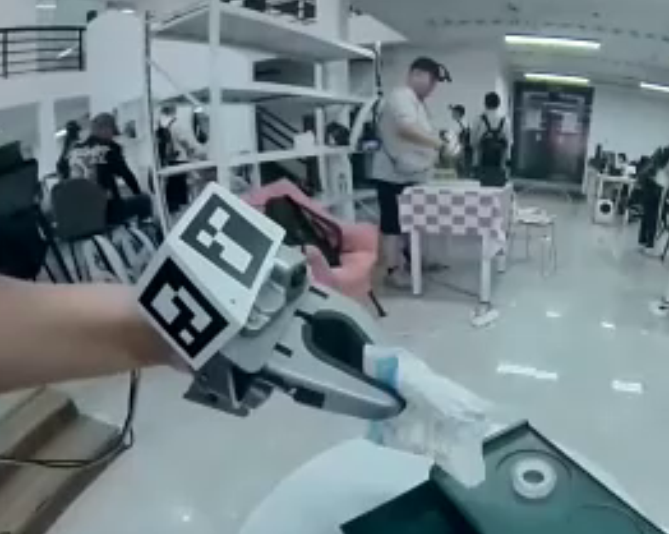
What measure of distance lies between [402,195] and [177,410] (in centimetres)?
205.7

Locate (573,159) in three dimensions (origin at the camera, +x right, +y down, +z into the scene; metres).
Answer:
(3.426, -1.829, 5.156)

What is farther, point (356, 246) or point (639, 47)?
point (639, 47)

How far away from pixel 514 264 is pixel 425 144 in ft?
5.446

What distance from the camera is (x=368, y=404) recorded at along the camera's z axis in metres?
0.269

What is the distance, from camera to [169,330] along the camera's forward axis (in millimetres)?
259

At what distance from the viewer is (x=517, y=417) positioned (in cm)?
158.3

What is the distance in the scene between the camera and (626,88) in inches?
182.21

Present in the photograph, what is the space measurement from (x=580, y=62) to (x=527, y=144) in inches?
60.90

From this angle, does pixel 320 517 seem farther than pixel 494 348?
No

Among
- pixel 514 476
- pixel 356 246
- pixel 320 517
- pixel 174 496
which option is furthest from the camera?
pixel 356 246

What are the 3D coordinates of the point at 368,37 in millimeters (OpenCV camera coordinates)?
(314, -3823, 6429)

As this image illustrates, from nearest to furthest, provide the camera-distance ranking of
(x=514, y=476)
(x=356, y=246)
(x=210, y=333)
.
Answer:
(x=210, y=333) < (x=514, y=476) < (x=356, y=246)

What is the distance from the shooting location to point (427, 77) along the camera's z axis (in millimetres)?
2983

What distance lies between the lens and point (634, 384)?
159.5 centimetres

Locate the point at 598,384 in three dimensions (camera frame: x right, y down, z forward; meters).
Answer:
(1.390, 0.610, 1.668)

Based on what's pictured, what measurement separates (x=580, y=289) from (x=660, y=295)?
31.59 inches

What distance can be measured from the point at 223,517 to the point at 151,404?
110.2 cm

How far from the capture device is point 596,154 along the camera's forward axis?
16.233ft

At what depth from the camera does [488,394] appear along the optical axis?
179.5 cm

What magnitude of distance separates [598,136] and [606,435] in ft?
17.366

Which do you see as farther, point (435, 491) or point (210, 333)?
point (435, 491)

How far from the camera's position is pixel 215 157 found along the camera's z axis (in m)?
2.615
